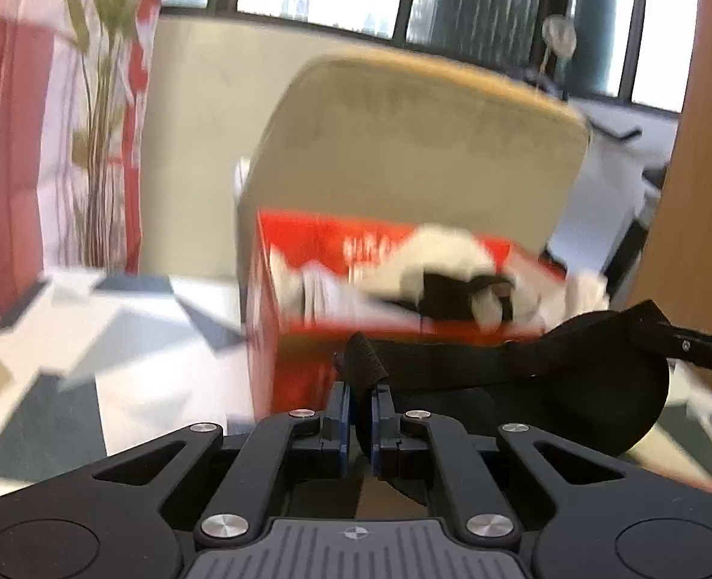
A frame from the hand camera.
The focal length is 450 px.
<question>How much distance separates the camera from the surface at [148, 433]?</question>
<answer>approx. 12.1 inches</answer>
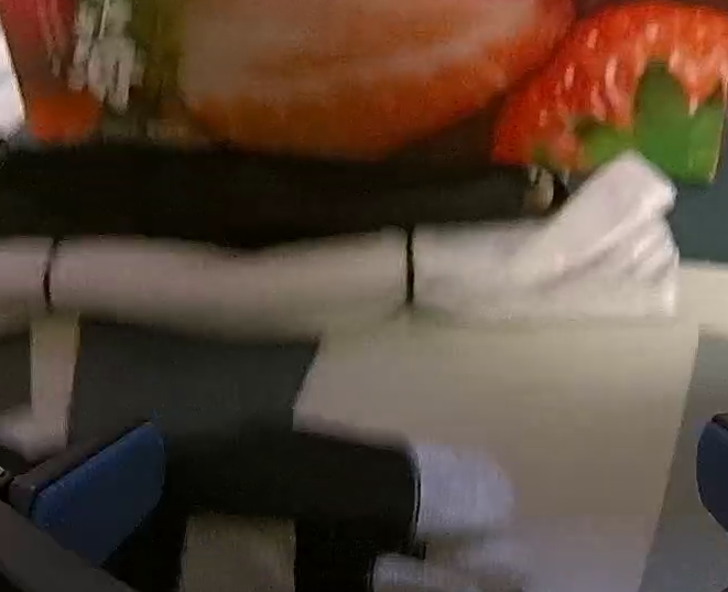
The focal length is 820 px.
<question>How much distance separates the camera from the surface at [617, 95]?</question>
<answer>approx. 10.8 inches</answer>
